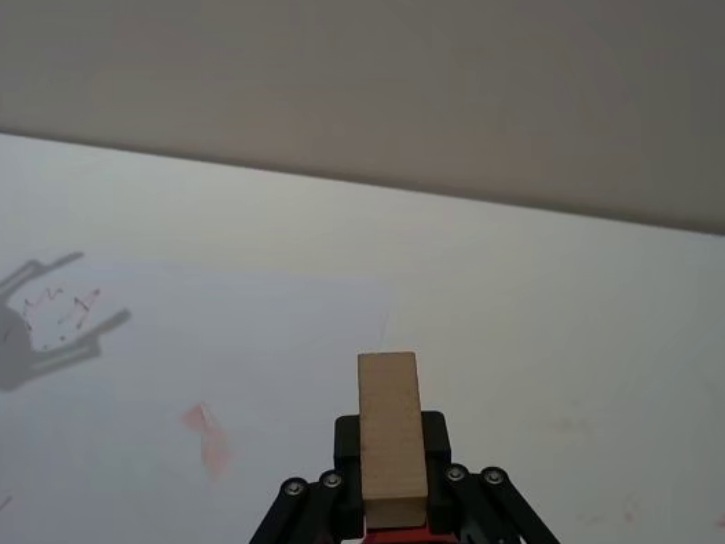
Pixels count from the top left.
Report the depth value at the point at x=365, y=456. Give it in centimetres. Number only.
14.9
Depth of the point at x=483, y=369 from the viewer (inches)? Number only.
12.1
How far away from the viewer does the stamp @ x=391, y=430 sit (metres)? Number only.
0.152
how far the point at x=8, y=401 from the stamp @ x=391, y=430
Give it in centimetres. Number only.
26.7
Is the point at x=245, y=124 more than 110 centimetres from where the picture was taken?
No.
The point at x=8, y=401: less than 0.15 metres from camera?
No.
